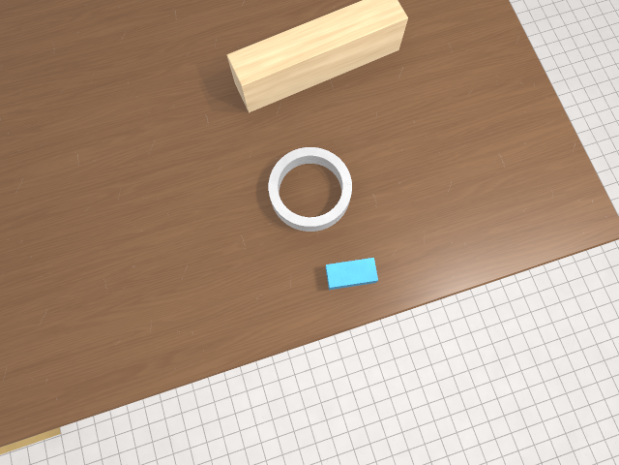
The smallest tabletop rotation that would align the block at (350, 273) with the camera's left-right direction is 9°.
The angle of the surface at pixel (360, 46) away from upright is 0°.
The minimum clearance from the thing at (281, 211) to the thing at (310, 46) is 81 mm.
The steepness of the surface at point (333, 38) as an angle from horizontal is 0°.
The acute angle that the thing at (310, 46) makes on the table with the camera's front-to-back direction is 66°.
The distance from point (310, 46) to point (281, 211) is 196 mm.
